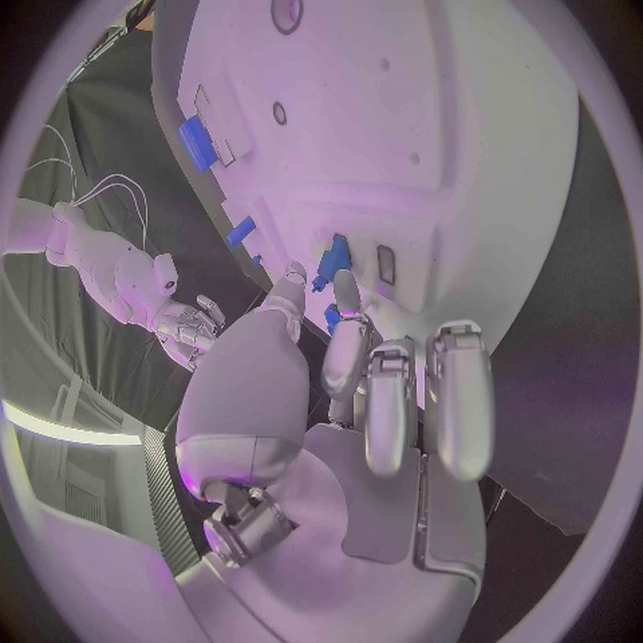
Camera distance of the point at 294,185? 135mm.
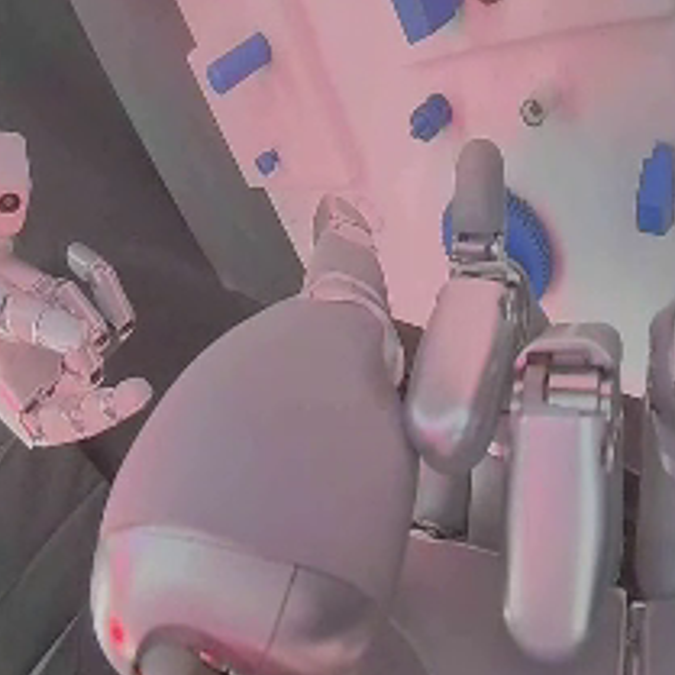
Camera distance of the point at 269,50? 235mm.
